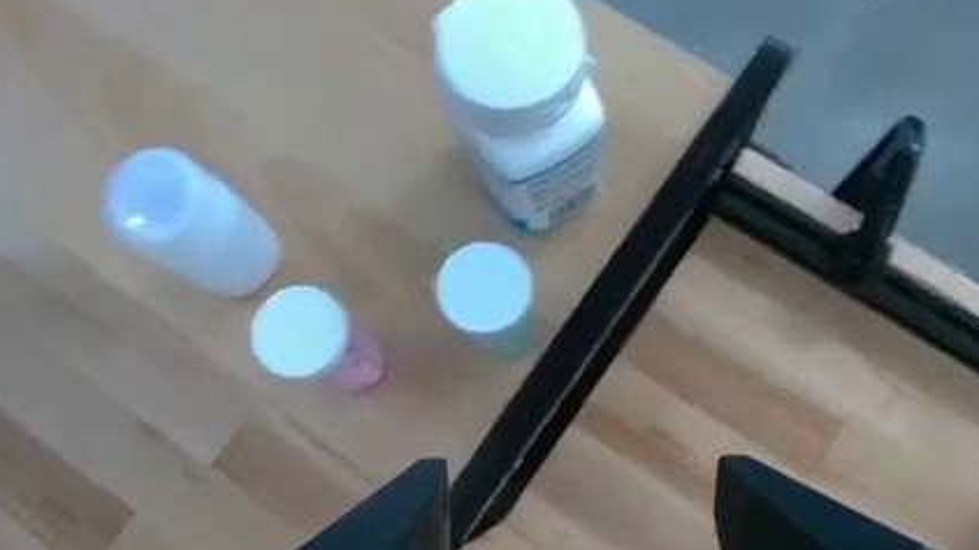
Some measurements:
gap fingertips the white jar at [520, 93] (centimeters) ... 12.3
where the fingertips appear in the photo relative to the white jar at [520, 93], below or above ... below
